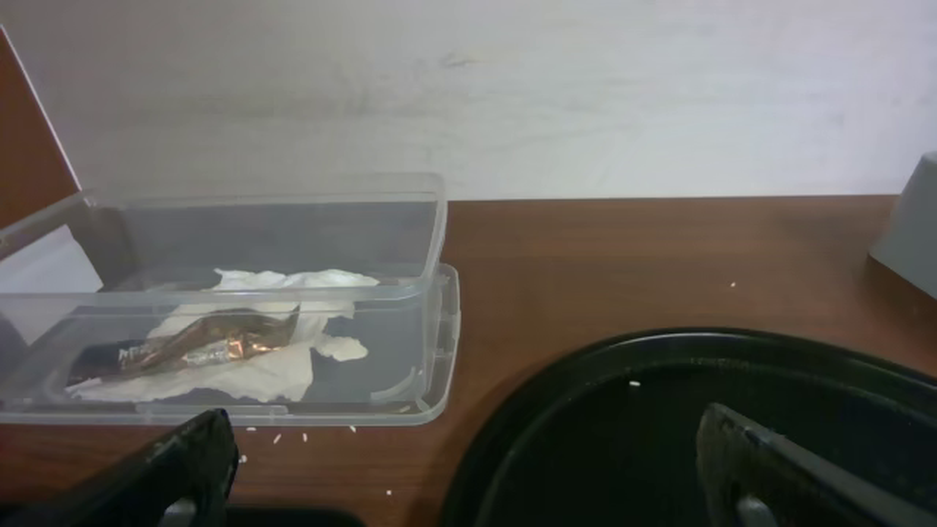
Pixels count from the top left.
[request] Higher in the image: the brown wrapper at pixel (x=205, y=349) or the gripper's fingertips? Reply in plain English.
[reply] The brown wrapper at pixel (x=205, y=349) is higher in the image.
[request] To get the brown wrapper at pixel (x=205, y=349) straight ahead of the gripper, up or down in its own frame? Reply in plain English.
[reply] Shift down.
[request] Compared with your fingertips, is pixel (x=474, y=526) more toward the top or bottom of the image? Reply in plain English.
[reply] Pixel (x=474, y=526) is closer to the bottom edge than the fingertips.
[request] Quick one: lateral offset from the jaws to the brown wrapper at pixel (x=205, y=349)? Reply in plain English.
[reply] Estimate: 7.3 inches left.
